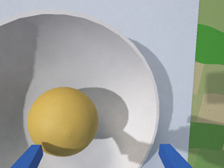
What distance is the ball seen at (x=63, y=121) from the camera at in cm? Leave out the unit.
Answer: 9.6
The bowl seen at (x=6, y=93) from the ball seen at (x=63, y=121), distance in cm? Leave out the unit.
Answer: 6.8
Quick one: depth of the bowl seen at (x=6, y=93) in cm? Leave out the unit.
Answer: 12.5
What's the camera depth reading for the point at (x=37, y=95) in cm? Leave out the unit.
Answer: 13.9
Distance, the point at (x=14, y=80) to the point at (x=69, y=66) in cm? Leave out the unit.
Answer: 5.0
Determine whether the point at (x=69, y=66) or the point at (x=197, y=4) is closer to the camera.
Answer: point at (x=69, y=66)
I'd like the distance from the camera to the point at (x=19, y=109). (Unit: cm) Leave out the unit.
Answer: 13.4
